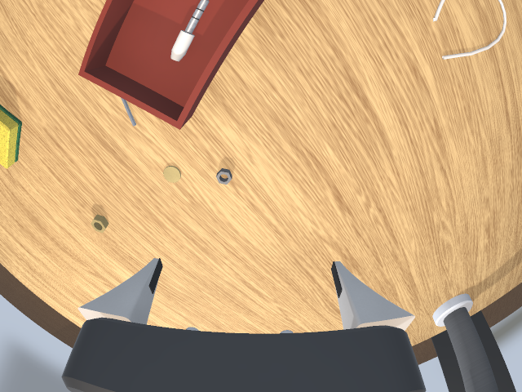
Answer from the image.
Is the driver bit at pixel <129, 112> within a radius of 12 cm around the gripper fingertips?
no

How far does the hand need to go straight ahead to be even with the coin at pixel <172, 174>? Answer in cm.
12.4 cm

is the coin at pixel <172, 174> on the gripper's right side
no

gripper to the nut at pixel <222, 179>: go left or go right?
left

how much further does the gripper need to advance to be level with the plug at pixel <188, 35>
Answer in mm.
108 mm

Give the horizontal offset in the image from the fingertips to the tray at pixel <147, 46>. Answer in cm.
left 8.5 cm

